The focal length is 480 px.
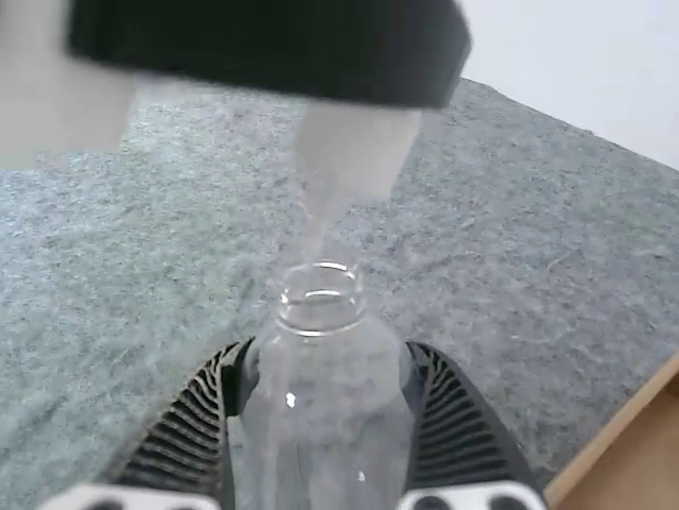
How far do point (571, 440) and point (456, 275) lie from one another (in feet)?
0.373

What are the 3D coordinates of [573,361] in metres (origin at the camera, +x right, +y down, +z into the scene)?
(0.125, 0.059, 0.269)

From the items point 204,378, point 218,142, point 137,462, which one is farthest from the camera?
point 218,142

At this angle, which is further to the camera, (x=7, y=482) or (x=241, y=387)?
(x=7, y=482)

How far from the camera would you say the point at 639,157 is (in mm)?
425

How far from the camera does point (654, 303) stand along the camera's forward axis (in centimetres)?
30.5

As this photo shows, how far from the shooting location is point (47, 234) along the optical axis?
0.307 m

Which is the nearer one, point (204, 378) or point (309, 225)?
point (204, 378)

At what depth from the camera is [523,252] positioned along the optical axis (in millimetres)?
329

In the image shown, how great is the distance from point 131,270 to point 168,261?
21 millimetres

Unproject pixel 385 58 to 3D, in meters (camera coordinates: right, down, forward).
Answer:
(0.007, -0.038, 0.092)

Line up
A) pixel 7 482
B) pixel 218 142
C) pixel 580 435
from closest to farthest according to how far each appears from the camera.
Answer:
pixel 7 482, pixel 580 435, pixel 218 142

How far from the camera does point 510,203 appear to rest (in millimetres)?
366

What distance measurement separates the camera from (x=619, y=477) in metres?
0.223

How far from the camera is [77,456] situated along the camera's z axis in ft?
0.704

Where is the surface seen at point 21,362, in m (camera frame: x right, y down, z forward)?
(-0.167, 0.054, 0.243)

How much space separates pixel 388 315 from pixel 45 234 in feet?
0.736

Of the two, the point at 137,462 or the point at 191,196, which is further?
the point at 191,196

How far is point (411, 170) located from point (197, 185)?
0.166m

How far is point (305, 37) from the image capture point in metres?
0.083

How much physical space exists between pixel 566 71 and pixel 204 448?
1.523ft

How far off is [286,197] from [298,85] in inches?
10.53

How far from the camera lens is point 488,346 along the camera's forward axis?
0.271 metres
